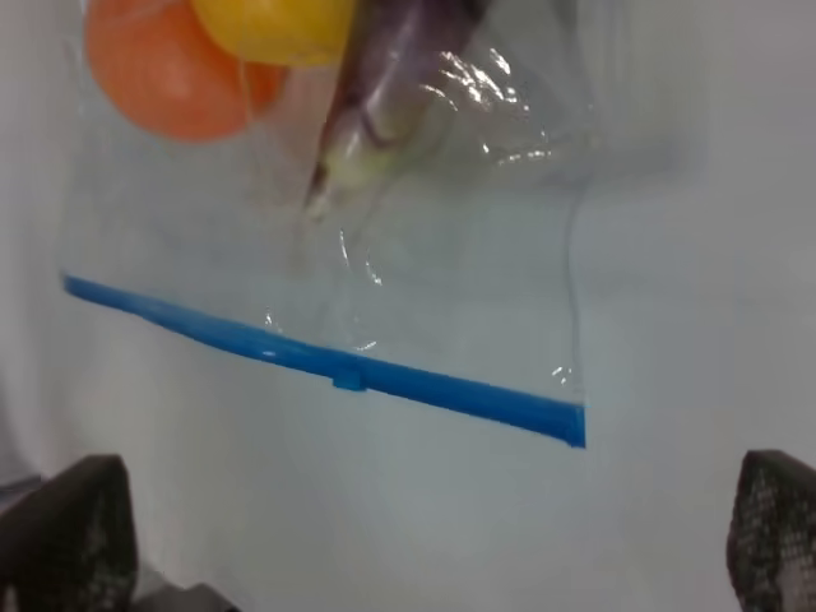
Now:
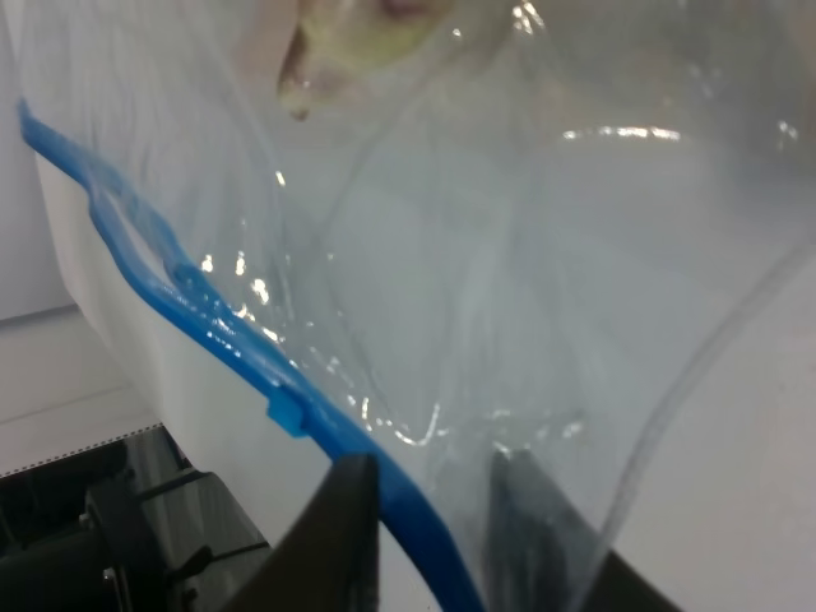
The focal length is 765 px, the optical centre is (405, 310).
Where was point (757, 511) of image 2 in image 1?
[612, 421]
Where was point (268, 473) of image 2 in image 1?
[252, 560]
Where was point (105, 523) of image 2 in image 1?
out of view
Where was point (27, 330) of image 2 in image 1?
out of view
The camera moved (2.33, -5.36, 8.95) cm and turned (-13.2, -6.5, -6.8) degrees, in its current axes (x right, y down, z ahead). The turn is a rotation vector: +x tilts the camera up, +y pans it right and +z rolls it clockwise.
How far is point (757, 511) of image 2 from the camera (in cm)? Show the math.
Match in image 1: (612, 421)
Lens distortion: small
Corrected for the turn = (612, 421) rotated by (13.2, 6.5, 6.8) degrees = (701, 275)
Disparity in y = 275 - 511 = -236 px
Pixels from centre = 275 - 310 = -35 px
Depth = (focal length * move down - pixels from centre * move ahead) / disparity = (765 * (-5.36) - (-35) * 8.95) / (-236) = (-4100.4 - (-313.25)) / (-236) = -3787.15 / (-236) = 16.0 cm
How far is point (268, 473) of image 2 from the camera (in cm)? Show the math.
Match in image 1: (252, 560)
Lens distortion: small
Corrected for the turn = (252, 560) rotated by (13.2, 6.5, 6.8) degrees = (329, 360)
Disparity in y = 360 - 473 = -113 px
Pixels from centre = 360 - 310 = 50 px
Depth = (focal length * move down - pixels from centre * move ahead) / disparity = (765 * (-5.36) - 50 * 8.95) / (-113) = (-4100.4 - 447.5) / (-113) = -4547.9 / (-113) = 40.2 cm
